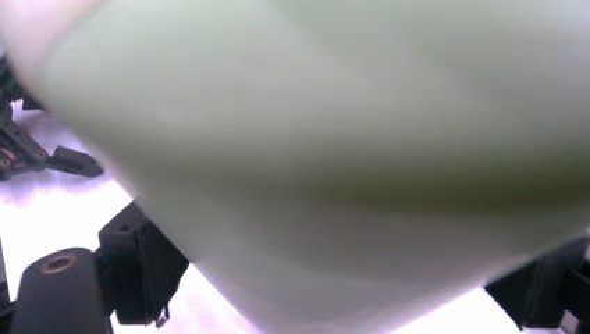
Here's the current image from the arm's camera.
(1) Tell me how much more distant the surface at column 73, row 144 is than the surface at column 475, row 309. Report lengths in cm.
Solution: It's 9.0 cm farther away.
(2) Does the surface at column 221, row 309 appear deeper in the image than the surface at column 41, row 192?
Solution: No.
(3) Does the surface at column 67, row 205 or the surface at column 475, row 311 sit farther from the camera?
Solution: It's the surface at column 67, row 205.
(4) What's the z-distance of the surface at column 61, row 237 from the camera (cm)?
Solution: Looks like 24.9 cm.
